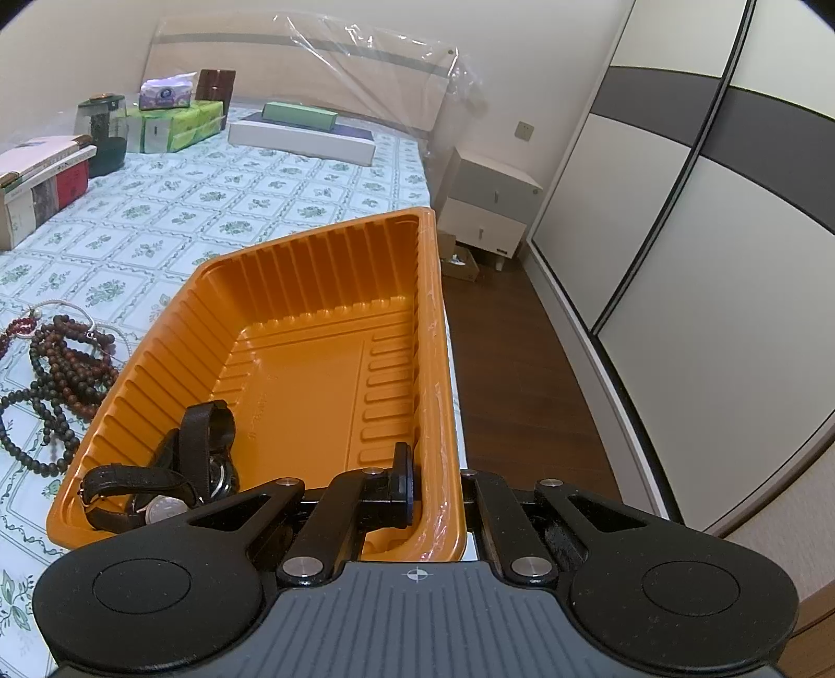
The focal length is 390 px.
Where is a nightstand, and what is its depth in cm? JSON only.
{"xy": [488, 201], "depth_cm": 164.2}
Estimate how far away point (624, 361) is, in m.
1.209
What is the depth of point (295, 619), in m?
0.044
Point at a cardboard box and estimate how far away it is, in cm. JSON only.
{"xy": [462, 267], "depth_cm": 170.7}
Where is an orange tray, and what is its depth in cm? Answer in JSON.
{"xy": [317, 333], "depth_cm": 29.7}
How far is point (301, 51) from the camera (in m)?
1.332
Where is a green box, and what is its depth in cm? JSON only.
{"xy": [276, 111], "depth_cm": 80.8}
